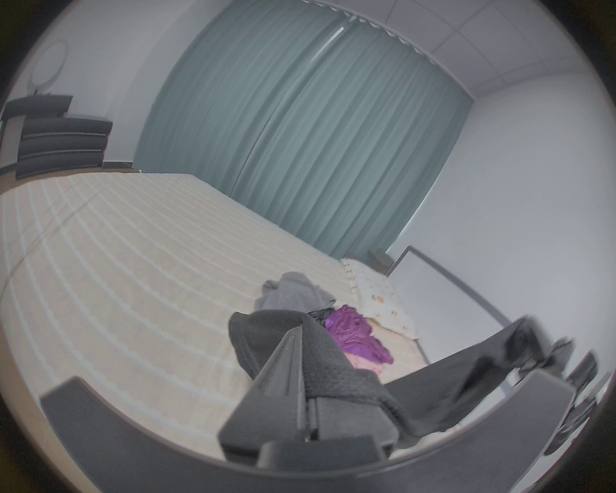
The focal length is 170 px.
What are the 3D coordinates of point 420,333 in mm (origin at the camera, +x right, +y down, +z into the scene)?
(669, 514, 795)

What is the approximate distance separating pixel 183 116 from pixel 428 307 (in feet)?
9.158

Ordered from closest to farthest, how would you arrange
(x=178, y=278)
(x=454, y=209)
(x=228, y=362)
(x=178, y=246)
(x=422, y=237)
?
(x=228, y=362), (x=178, y=278), (x=178, y=246), (x=454, y=209), (x=422, y=237)

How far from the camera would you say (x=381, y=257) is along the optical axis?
1.562 m

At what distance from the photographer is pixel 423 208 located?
4.626 feet

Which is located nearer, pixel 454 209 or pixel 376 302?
pixel 376 302

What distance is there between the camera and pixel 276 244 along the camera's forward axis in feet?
3.212

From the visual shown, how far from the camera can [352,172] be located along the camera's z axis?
1.429 metres

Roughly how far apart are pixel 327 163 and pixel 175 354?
5.206 feet

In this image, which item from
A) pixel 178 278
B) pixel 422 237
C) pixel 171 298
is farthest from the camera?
pixel 422 237

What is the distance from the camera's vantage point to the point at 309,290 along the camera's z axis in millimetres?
539

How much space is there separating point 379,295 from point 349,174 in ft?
3.603

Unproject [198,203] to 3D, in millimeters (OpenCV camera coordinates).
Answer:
(-628, -247, 840)

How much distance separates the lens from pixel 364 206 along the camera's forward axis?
5.093ft

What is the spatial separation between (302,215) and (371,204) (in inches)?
26.91

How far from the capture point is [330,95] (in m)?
1.192

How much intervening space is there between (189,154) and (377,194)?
1.985 metres

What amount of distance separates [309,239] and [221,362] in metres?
1.422

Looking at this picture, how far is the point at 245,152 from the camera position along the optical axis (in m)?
1.399

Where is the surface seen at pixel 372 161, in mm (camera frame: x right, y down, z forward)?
(604, -786, 1386)

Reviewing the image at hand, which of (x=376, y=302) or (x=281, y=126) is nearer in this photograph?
(x=376, y=302)

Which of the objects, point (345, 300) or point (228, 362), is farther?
point (345, 300)

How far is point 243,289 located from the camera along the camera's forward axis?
20.21 inches
